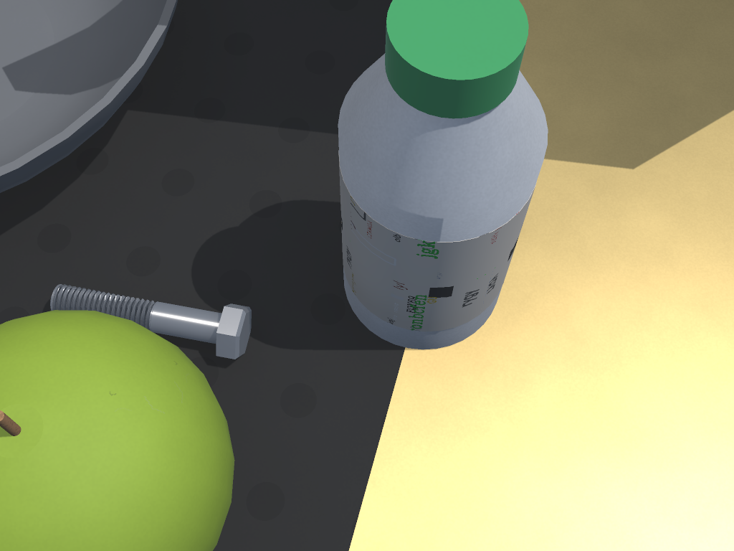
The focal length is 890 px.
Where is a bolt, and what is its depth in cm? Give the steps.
Position in the image: (165, 317)
Edges: (50, 298), (249, 334)
Apparent span = √((249 − 50)² + (334 − 298)²) = 202 px
Physical span ≈ 6.3 cm
Depth = focal length × physical span ÷ apparent span = 890 × 6.3 ÷ 202 = 27.8 cm
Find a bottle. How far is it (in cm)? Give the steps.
Position in the image: (438, 169)
Edges: (340, 174), (538, 174)
Apparent span = 538 − 340 = 198 px
Physical span ≈ 4.9 cm
Depth = focal length × physical span ÷ apparent span = 890 × 4.9 ÷ 198 = 22.0 cm
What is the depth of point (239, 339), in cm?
27.0
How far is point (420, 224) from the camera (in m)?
0.213
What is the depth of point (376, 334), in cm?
28.6
